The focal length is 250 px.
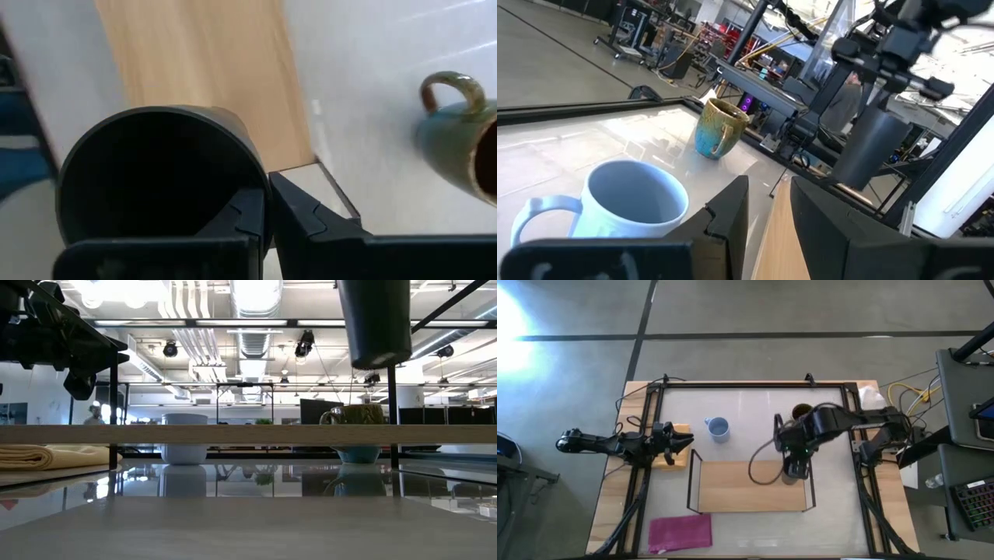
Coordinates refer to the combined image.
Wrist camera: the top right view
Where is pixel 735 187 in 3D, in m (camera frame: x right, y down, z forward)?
(-0.005, 0.016, 0.092)

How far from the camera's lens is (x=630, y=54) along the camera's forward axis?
331.6 centimetres

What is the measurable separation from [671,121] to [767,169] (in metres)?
0.215

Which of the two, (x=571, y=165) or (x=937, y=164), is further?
(x=937, y=164)

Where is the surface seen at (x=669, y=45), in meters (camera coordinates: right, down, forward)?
(-1.082, -1.332, 3.443)

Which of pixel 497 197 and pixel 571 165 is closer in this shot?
pixel 497 197

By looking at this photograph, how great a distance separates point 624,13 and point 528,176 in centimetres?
383.9

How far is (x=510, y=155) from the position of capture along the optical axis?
0.259m

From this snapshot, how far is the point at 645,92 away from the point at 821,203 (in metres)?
0.546

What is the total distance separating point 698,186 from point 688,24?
3781 mm

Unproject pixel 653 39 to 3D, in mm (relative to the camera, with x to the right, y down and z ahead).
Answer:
(-1345, -1471, 3569)

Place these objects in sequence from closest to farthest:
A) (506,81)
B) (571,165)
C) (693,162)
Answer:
(571,165)
(693,162)
(506,81)

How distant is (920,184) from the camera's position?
1.820 ft

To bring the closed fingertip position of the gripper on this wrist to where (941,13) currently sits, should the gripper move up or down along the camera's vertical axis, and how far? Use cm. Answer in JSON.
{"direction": "up", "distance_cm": 18.5}

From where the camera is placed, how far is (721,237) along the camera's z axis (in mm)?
58

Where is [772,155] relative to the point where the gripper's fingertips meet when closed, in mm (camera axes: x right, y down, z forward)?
(49, 11, 498)

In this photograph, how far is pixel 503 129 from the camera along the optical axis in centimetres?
28.5

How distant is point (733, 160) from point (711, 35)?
3.469 metres

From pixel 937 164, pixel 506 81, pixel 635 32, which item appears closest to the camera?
pixel 937 164

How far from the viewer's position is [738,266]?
0.249 ft

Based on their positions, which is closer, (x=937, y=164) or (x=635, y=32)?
(x=937, y=164)

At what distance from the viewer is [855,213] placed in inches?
2.78

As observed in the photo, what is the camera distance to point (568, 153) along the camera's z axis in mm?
299

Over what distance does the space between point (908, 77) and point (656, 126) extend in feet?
1.376

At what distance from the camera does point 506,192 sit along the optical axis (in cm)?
22.6

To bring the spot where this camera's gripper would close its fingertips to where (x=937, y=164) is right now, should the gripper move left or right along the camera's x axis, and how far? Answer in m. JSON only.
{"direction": "right", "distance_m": 0.404}

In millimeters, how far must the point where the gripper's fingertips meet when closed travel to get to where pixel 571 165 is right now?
277
